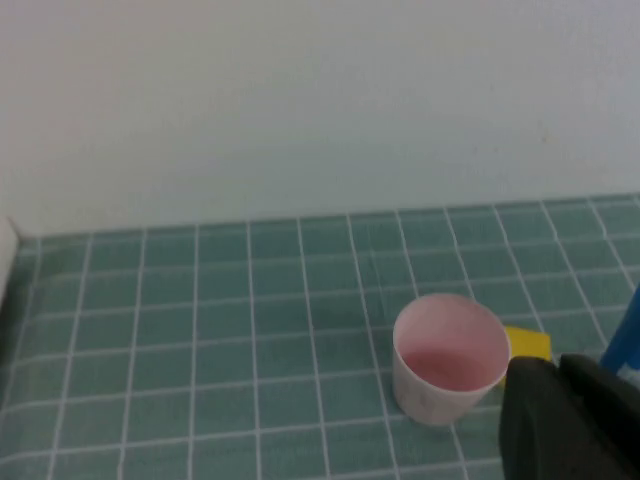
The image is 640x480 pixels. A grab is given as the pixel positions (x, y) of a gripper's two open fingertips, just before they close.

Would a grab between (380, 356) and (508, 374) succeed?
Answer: Yes

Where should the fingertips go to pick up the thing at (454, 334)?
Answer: [[383, 339], [505, 386]]

